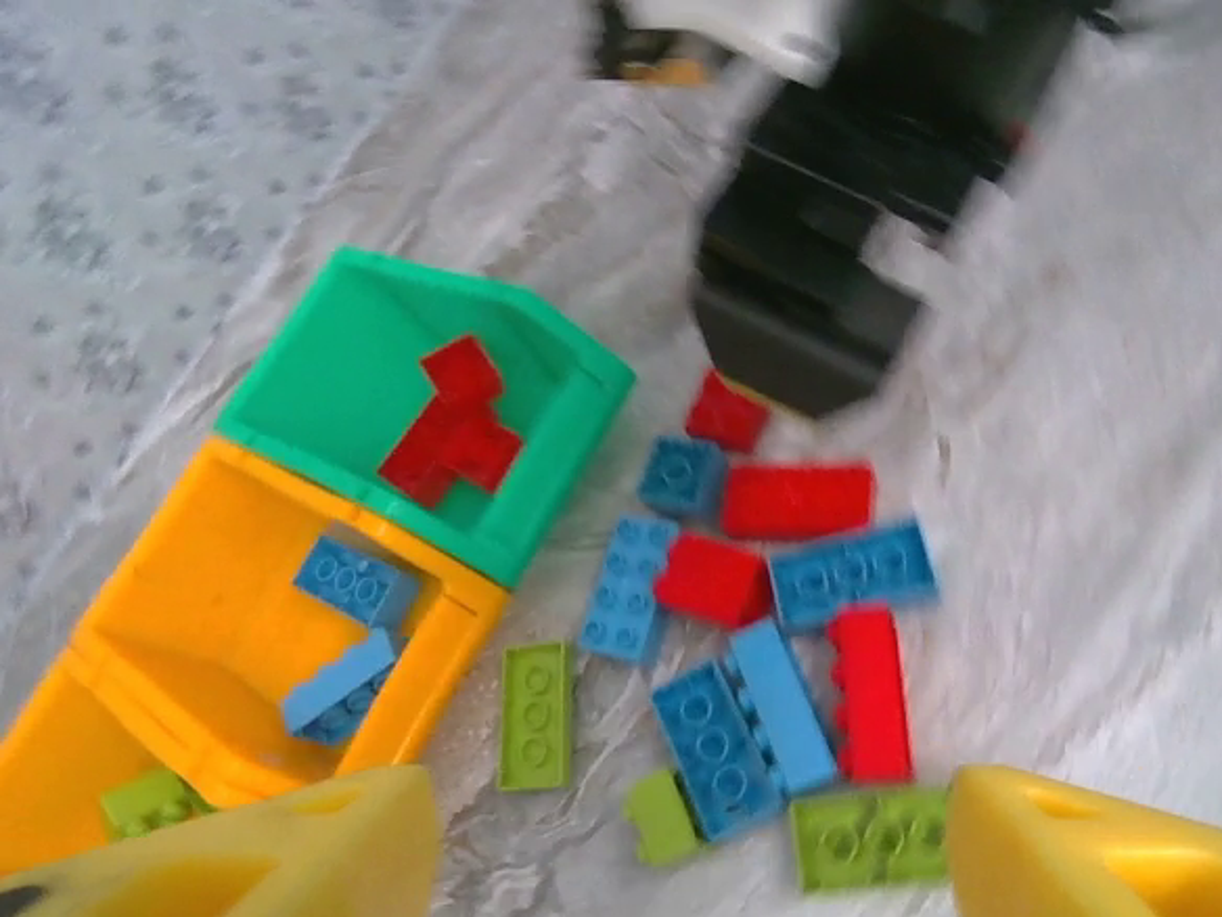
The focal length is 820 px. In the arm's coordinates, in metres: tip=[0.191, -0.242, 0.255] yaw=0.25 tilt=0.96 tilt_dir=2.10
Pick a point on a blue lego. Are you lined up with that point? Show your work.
Blue lego: pixel (733, 786)
Spot straight below the gripper: (936, 878)
Offset right in the image: about -0.069 m
Offset up in the image: about 0.033 m
Image right, in the arm's axes = (cos(yaw), sin(yaw)) = (cos(0.25), sin(0.25)) = (0.969, 0.247)
Image up, in the arm's axes = (-sin(yaw), cos(yaw)) = (-0.247, 0.969)
Move = offset right * image right + offset up * image up = -0.069 * (0.969, 0.247) + 0.033 * (-0.247, 0.969) = (-0.075, 0.015) m
New position = tip + move = (0.191, -0.242) + (-0.075, 0.015) = (0.116, -0.227) m
Length of the move = sqrt((-0.075)^2 + 0.015^2) = 0.076 m
Lined up (within 0.02 m)? 0.076 >= 0.02, so no
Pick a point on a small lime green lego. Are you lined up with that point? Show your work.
Small lime green lego: pixel (863, 838)
Spot straight below the gripper: (936, 878)
Offset right in the image: about -0.022 m
Offset up in the image: about 0.013 m
Image right, in the arm's axes = (cos(yaw), sin(yaw)) = (cos(0.25), sin(0.25)) = (0.969, 0.247)
Image up, in the arm's axes = (-sin(yaw), cos(yaw)) = (-0.247, 0.969)
Move = offset right * image right + offset up * image up = -0.022 * (0.969, 0.247) + 0.013 * (-0.247, 0.969) = (-0.025, 0.007) m
New position = tip + move = (0.191, -0.242) + (-0.025, 0.007) = (0.166, -0.235) m
Length of the move = sqrt((-0.025)^2 + 0.007^2) = 0.026 m
Lined up (within 0.02 m)? 0.026 >= 0.02, so no
